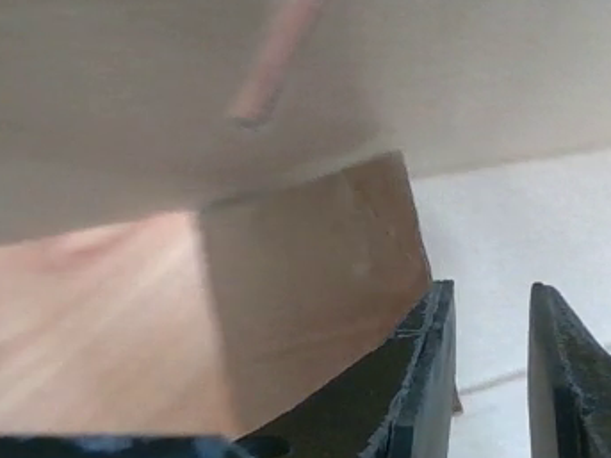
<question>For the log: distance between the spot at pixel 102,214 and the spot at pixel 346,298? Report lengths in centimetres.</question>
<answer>5.6 cm</answer>
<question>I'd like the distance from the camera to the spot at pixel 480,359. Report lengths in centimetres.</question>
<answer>20.6 cm</answer>
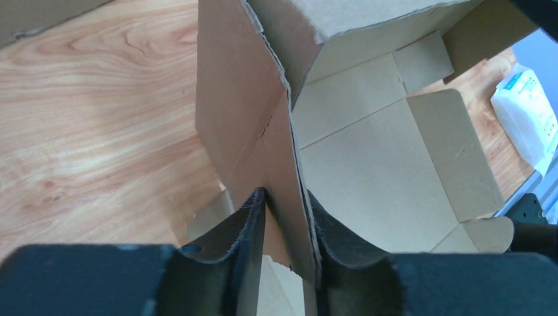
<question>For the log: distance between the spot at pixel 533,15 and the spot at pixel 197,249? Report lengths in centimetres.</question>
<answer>19.0 cm</answer>
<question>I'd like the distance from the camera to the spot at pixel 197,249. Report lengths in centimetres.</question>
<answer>7.2 cm</answer>
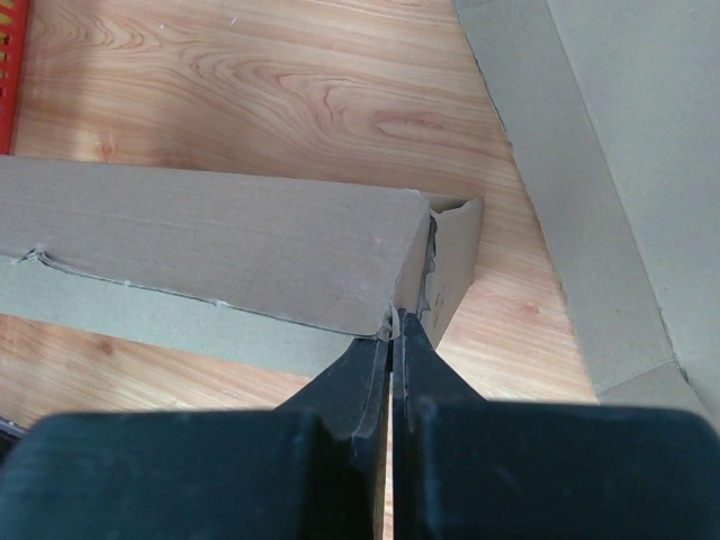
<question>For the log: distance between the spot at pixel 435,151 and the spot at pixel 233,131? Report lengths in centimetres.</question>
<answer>15.9 cm</answer>
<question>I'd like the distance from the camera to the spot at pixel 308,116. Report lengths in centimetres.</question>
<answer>35.6 cm</answer>
